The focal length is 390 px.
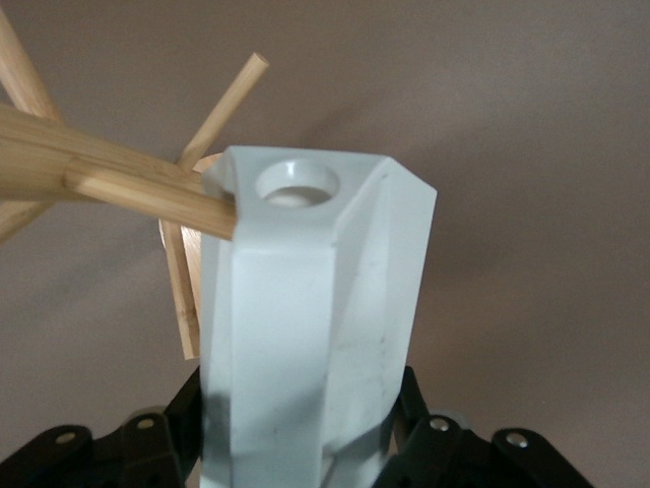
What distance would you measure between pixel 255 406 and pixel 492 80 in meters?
0.373

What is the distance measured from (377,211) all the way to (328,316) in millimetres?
41

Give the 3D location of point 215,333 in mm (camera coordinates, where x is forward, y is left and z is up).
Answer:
(130, 37, -28)

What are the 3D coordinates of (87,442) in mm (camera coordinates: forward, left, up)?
(104, 64, -52)

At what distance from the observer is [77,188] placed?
4.24 inches

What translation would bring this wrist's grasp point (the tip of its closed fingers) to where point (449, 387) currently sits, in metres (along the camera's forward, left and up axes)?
(0.232, -0.133, -0.079)

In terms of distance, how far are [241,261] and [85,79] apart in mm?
348

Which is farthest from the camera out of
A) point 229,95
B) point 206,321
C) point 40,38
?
point 40,38

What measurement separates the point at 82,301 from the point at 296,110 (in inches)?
10.50

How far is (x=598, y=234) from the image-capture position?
1.287ft

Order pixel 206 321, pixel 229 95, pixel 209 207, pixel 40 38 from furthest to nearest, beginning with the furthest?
pixel 40 38, pixel 229 95, pixel 206 321, pixel 209 207

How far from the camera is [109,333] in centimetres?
36.9

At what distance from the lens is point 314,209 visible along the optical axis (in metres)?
0.112

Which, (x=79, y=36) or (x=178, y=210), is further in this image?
(x=79, y=36)

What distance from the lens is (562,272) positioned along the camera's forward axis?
15.48 inches

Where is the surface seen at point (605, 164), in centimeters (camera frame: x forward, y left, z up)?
(38.6, -27.5, 8.3)

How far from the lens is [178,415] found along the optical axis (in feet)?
0.390

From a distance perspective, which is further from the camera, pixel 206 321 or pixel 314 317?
pixel 206 321

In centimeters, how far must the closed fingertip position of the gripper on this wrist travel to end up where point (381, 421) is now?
3.4

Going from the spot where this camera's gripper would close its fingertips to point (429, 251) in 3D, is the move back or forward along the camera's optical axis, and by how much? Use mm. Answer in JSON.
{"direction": "forward", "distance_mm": 218}

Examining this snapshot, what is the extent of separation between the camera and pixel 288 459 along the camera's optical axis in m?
0.121

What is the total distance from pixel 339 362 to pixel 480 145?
0.313 meters

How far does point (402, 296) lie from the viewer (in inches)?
5.95

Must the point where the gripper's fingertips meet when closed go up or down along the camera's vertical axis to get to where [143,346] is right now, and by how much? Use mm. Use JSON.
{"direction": "down", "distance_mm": 31}

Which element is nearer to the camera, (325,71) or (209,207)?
(209,207)

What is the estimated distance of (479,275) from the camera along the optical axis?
38.8cm

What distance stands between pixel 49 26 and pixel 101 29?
1.69 inches
